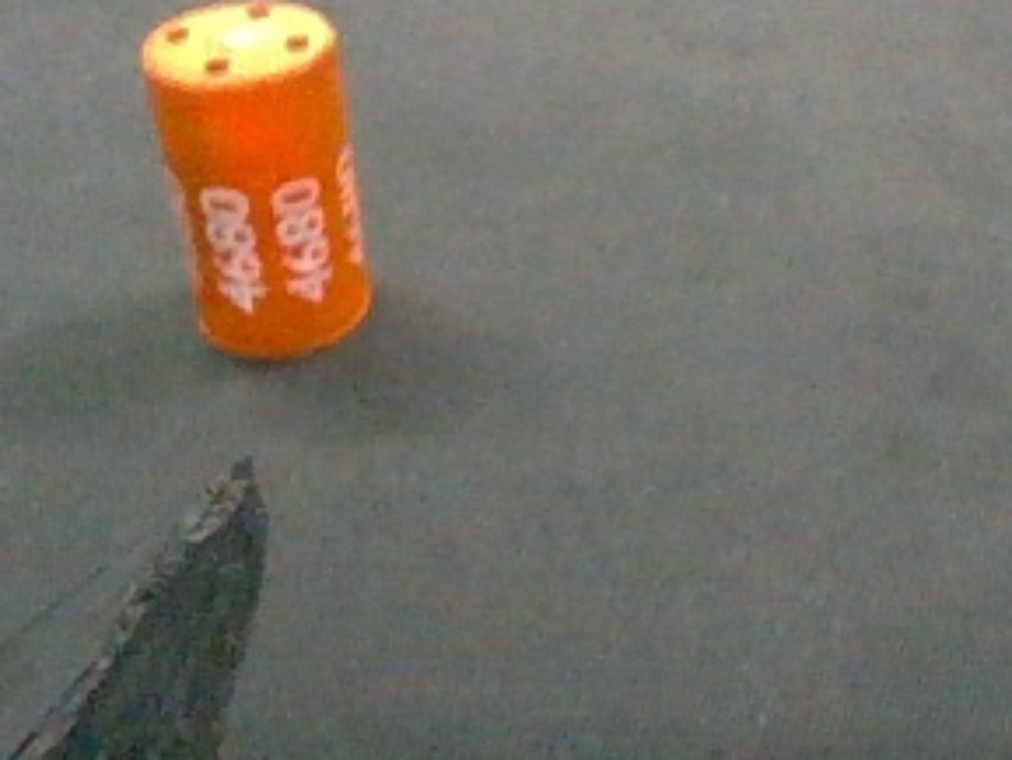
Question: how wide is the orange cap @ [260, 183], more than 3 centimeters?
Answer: Yes.

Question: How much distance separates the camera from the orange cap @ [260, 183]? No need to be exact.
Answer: 33 centimeters.

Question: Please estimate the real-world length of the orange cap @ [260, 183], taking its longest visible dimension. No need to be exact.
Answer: 9 centimeters.

